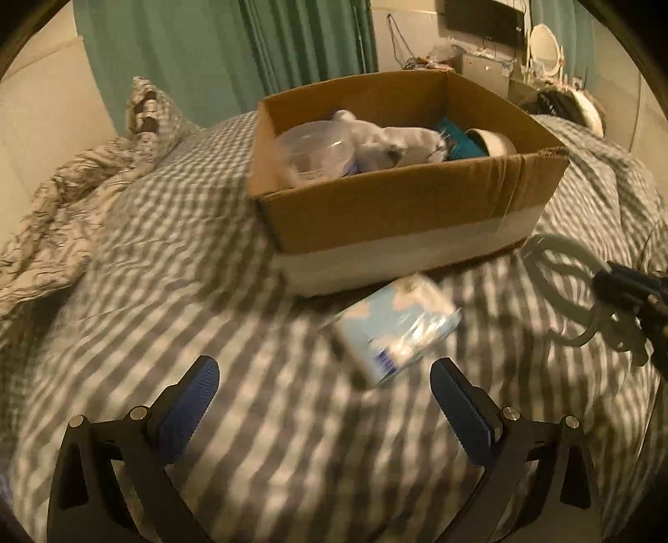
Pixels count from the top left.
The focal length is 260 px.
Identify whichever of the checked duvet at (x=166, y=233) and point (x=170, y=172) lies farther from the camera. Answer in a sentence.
Between point (x=170, y=172) and the checked duvet at (x=166, y=233), the one that lies farther from the camera is point (x=170, y=172).
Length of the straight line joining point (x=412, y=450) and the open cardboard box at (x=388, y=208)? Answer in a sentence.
The 3D distance between point (x=412, y=450) and the open cardboard box at (x=388, y=208) comes to 5.3 in.
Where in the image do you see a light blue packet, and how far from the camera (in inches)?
(x=397, y=326), 6.0 in
